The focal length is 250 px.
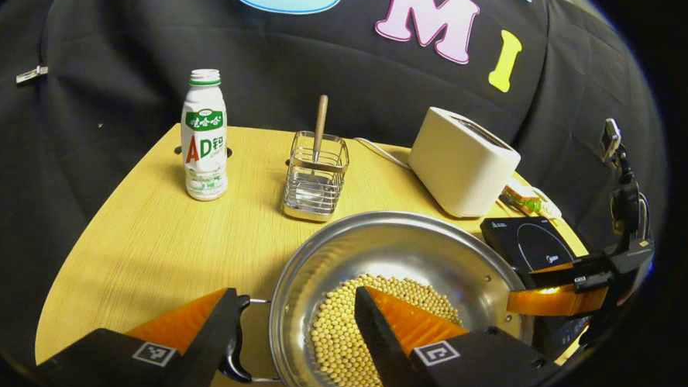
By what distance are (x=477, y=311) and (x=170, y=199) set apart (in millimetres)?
443

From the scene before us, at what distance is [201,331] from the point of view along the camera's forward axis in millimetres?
83

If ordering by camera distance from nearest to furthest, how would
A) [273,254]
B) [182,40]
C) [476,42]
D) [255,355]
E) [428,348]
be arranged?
[428,348]
[255,355]
[273,254]
[182,40]
[476,42]

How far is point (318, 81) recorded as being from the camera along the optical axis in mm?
598

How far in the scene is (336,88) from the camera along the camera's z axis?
2.055 ft

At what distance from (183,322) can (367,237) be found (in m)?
0.20

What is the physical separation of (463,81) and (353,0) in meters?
0.47

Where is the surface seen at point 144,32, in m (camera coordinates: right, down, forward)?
(-0.454, -0.448, 0.324)

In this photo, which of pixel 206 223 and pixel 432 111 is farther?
pixel 432 111

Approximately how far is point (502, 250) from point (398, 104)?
56.6 centimetres

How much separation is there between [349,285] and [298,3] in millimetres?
664

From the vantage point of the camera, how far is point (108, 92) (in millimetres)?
369

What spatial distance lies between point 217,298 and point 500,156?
0.43 metres

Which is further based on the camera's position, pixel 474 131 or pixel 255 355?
pixel 474 131

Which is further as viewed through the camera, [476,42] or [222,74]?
[476,42]

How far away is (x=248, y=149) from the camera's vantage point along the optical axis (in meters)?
0.46

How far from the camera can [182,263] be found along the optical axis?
0.22 m

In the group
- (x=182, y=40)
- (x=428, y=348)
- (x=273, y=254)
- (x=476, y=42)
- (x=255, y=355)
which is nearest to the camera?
(x=428, y=348)

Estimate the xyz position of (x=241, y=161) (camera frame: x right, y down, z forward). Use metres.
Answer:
(-0.182, -0.064, 0.417)

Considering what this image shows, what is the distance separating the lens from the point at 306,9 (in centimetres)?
44.9

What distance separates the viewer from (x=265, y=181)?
0.39 metres

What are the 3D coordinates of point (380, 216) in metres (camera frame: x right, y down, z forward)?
(0.040, 0.028, 0.266)

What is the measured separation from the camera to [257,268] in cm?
25.1
